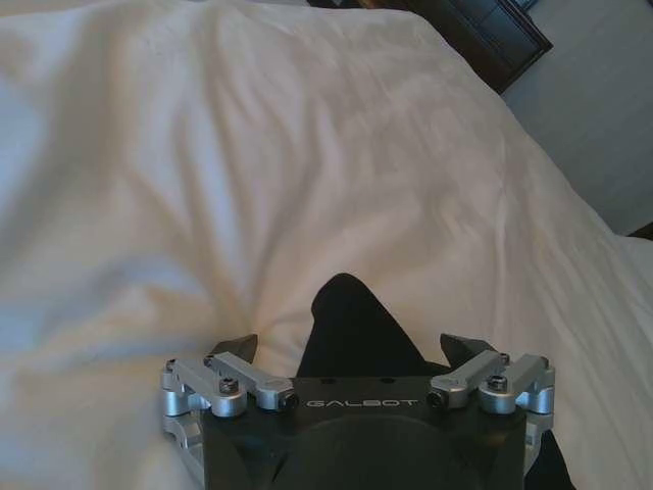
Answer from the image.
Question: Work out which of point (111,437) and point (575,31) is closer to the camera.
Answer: Point (111,437)

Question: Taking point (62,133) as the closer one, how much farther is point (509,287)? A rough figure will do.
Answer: 21 cm

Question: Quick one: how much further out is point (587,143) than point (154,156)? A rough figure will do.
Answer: 264 cm

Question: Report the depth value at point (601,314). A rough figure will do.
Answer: 56 cm

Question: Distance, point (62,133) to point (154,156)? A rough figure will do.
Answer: 4 cm

